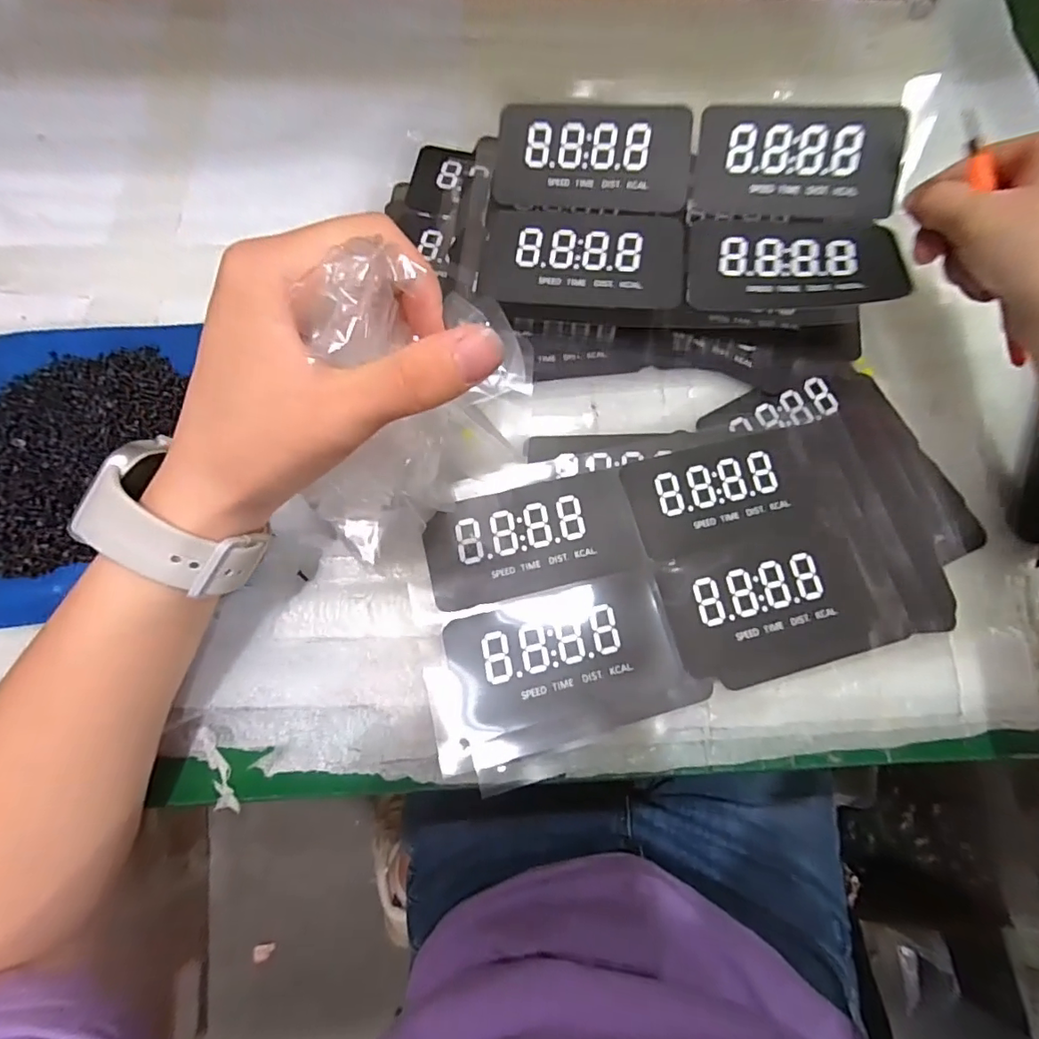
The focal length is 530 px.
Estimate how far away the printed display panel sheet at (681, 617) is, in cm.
28.8
